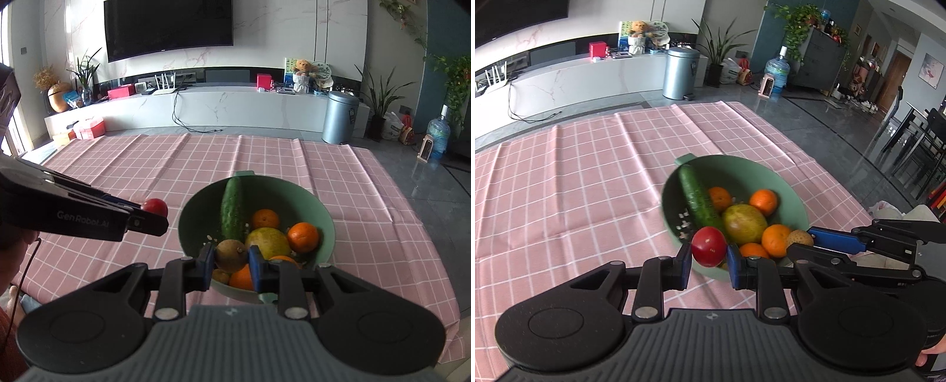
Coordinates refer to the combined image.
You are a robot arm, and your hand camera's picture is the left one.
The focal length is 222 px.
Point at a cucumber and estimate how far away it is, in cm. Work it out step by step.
Pixel: (232, 213)
Edge pixels: (219, 209), (244, 208)
Span in the image = √((244 - 219)² + (209 - 208)²) = 25 px
True span ≈ 3.3 cm
Distance from the camera = focal length × true span / span in the image = 222 × 3.3 / 25 = 29.3 cm
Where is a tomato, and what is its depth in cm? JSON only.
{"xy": [154, 206], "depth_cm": 18.4}
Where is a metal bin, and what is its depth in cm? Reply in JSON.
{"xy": [339, 116], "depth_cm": 137.7}
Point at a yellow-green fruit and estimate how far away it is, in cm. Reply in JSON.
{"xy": [268, 244], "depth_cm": 25.8}
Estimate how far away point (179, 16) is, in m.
1.310
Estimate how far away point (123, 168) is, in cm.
51.9
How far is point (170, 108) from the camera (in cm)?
171.7
